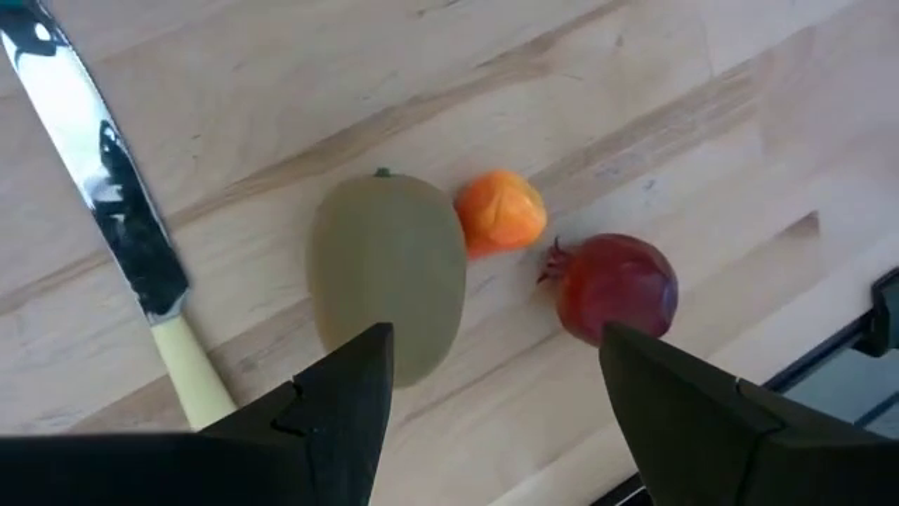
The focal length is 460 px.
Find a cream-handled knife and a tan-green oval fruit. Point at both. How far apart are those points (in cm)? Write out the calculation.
Cream-handled knife: pixel (66, 100), depth ≈ 12.8 cm
Tan-green oval fruit: pixel (385, 253), depth ≈ 12.8 cm
Offset in the image plane ≈ 10.1 cm
Depth offset = 12.8 − 12.8 = 0.0 cm
Total distance = √(offset in the image plane² + depth offset²) = √(10.1² + 0.0²) = 10.1 cm
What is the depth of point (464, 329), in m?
0.193
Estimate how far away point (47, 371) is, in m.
0.145
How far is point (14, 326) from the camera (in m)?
0.139
